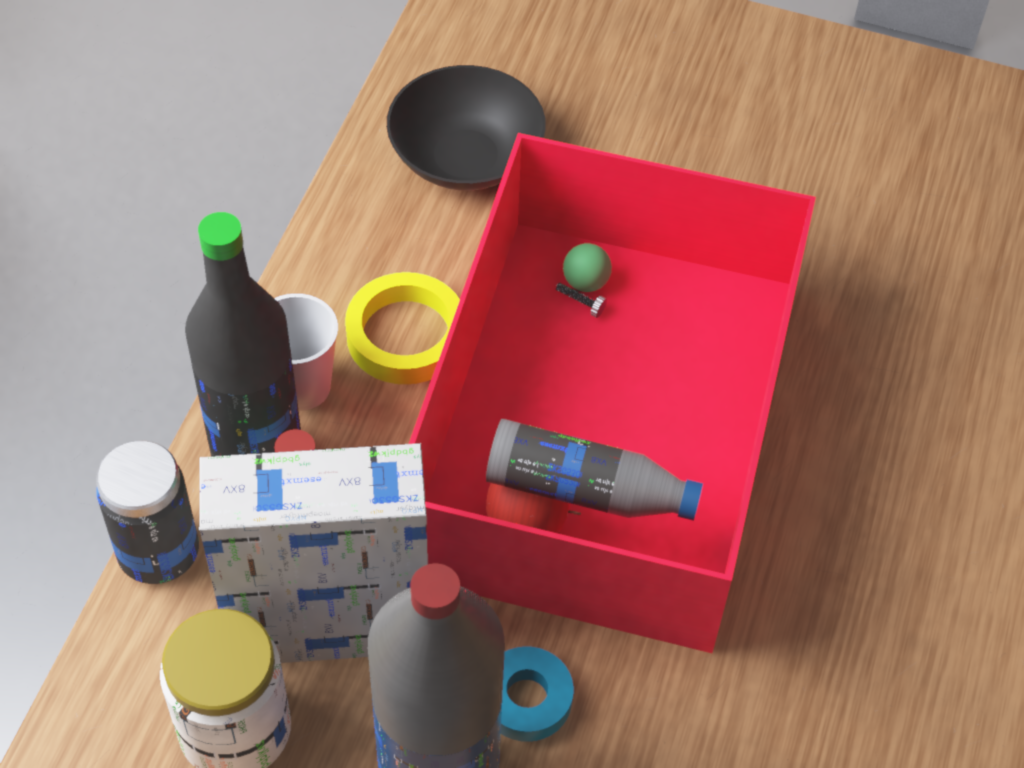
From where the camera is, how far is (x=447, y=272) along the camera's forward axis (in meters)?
1.626

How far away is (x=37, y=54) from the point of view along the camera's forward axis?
295.4 cm

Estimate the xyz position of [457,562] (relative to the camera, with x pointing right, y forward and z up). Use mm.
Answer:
(-42, 1406, -139)

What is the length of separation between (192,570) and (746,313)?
1.748 feet

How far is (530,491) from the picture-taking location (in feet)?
4.556

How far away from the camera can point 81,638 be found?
55.60 inches

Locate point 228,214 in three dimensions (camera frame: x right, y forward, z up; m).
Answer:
(-0.199, 1.269, 0.119)

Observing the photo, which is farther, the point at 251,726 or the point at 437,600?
the point at 251,726

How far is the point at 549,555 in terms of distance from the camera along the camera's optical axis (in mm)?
1359

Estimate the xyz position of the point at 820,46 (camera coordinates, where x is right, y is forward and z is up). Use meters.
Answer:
(0.306, 1.799, 0.335)

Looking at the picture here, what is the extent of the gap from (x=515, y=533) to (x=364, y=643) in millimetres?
152

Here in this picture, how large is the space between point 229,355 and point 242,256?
8.6 centimetres

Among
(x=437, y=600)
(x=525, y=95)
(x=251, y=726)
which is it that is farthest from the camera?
(x=525, y=95)

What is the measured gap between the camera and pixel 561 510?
142.6 cm

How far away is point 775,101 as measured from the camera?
1755mm

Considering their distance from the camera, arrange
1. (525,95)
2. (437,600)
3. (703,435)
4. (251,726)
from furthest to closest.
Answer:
(525,95) > (703,435) > (251,726) > (437,600)

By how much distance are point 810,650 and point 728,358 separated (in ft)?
0.925

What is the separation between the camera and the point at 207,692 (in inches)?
49.43

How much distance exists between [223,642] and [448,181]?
0.525 metres

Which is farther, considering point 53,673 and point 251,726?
point 53,673

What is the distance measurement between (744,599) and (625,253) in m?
0.358

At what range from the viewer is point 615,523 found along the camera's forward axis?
1.480 metres
